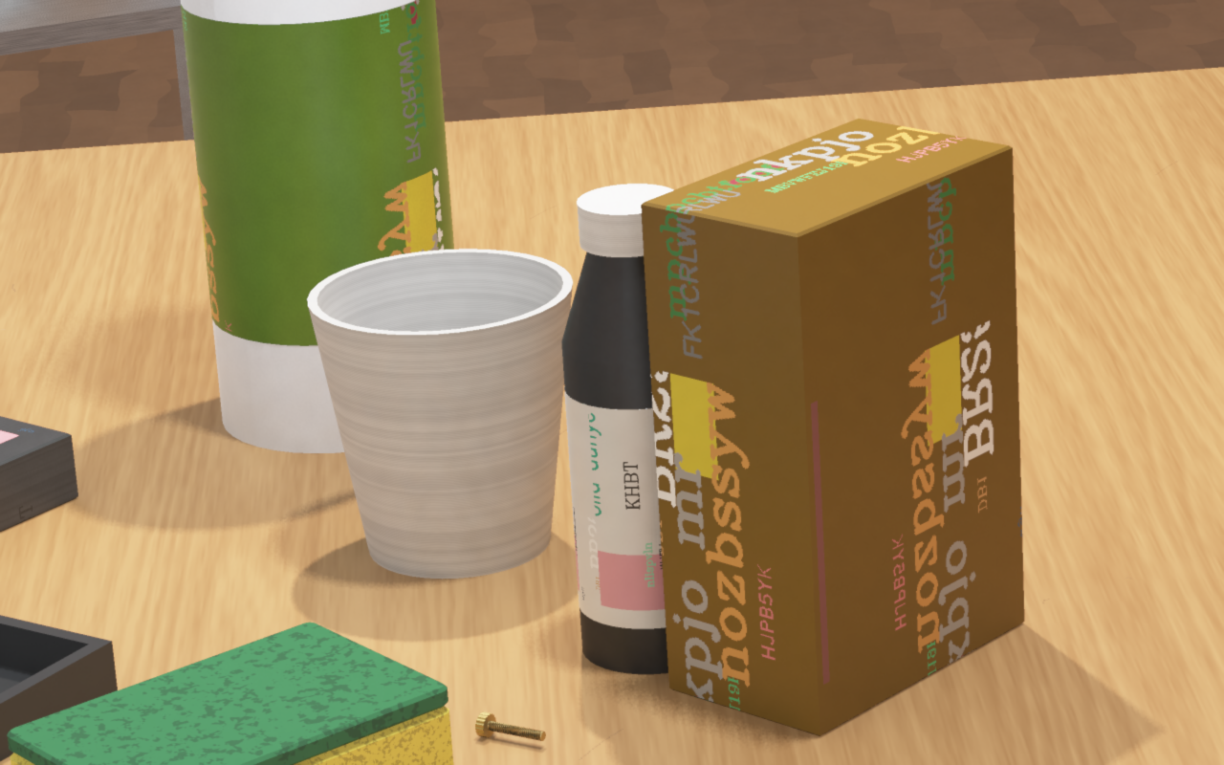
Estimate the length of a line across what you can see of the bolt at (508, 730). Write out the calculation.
Physical span ≈ 2.1 cm
Opposite edges: (476, 722), (543, 739)
Apparent span = √((543 - 476)² + (739 - 722)²) = 69 px
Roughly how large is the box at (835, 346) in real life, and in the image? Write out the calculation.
Physical span ≈ 17.2 cm
Opposite edges: (823, 132), (858, 714)
Apparent span = √((858 - 823)² + (714 - 132)²) = 583 px
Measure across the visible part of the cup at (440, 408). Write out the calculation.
Physical span ≈ 11.2 cm
Opposite edges: (440, 251), (440, 578)
Apparent span = 578 - 251 = 327 px
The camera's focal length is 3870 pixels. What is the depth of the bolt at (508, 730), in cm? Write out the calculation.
Depth = focal length × physical span / apparent span = 3870 × 2.1 / 69 = 117.8 cm
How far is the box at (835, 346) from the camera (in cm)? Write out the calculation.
Depth = focal length × physical span / apparent span = 3870 × 17.2 / 583 = 114.2 cm
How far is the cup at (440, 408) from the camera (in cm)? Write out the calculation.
Depth = focal length × physical span / apparent span = 3870 × 11.2 / 327 = 132.6 cm
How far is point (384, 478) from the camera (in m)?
1.233
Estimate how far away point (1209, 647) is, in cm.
115.7
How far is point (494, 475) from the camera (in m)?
1.229
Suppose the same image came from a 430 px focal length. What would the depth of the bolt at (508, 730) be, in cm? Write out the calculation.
Depth = focal length × physical span / apparent span = 430 × 2.1 / 69 = 13.1 cm
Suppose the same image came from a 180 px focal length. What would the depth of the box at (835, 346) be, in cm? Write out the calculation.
Depth = focal length × physical span / apparent span = 180 × 17.2 / 583 = 5.3 cm
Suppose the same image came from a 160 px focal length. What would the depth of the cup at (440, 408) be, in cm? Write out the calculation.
Depth = focal length × physical span / apparent span = 160 × 11.2 / 327 = 5.5 cm
